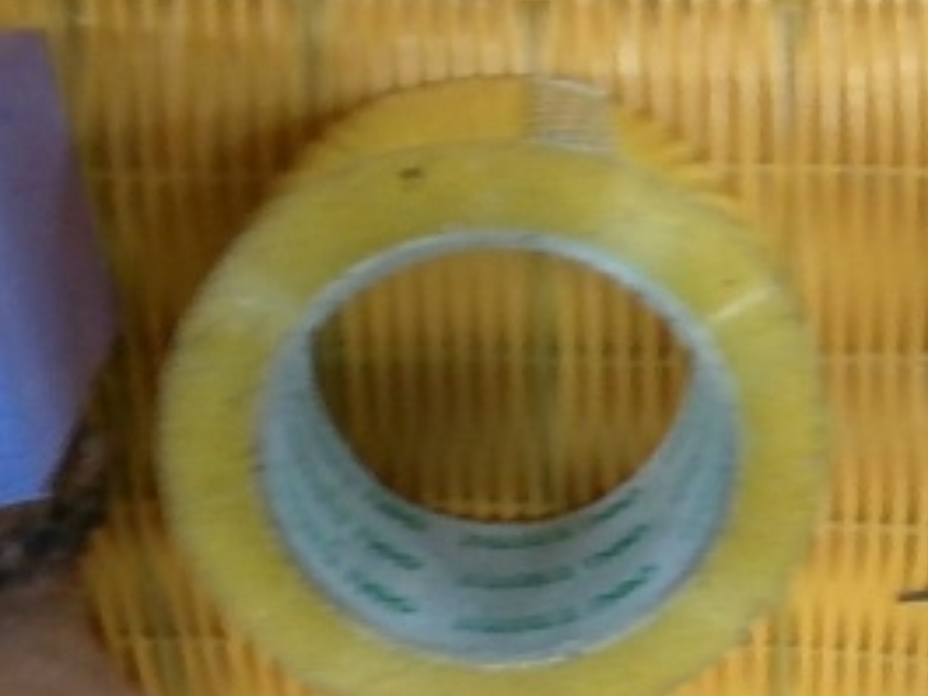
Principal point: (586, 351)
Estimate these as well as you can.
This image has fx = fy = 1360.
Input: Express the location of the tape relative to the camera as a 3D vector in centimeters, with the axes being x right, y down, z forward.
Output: (-1.5, 5.1, 25.1)
